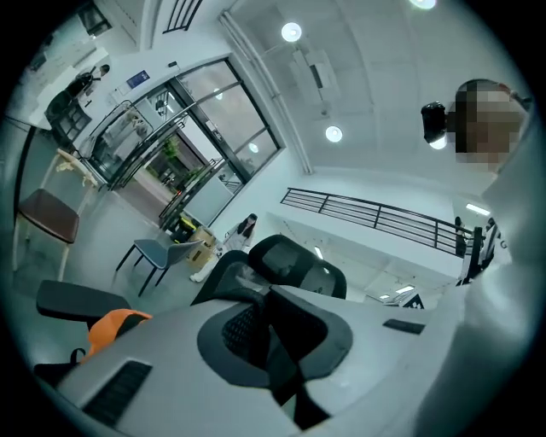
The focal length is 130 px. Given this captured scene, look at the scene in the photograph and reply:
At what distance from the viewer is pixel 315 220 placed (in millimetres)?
3356

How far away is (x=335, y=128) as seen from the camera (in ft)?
9.948

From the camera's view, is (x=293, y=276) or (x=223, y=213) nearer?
(x=293, y=276)

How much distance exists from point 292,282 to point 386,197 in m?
3.834

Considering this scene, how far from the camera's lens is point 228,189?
3459 millimetres

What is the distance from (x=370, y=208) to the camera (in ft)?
9.199

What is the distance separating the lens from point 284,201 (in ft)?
14.521

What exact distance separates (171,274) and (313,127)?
17.865 feet

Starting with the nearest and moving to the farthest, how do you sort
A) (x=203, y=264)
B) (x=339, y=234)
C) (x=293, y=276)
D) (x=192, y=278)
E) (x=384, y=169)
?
(x=293, y=276) → (x=192, y=278) → (x=203, y=264) → (x=339, y=234) → (x=384, y=169)

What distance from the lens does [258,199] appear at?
3.901 meters

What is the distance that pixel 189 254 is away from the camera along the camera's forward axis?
2.268 meters

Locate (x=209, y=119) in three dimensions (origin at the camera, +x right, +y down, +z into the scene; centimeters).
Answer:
(-156.1, -244.8, 253.3)

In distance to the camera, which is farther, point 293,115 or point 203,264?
point 293,115

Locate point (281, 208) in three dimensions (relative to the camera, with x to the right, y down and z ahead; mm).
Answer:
(286, -299, 4240)

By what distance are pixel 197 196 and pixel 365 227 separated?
409.2 centimetres

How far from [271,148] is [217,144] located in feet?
6.362

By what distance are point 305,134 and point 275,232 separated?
3889 millimetres

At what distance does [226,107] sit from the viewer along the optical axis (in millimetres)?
2707

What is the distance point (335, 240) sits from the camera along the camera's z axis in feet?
10.140

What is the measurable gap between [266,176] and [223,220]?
6.083 feet

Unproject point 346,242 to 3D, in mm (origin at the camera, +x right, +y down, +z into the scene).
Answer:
(1786, 606, 2812)

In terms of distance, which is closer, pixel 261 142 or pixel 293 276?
pixel 293 276

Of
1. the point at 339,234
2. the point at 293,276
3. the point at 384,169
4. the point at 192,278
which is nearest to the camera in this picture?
the point at 293,276
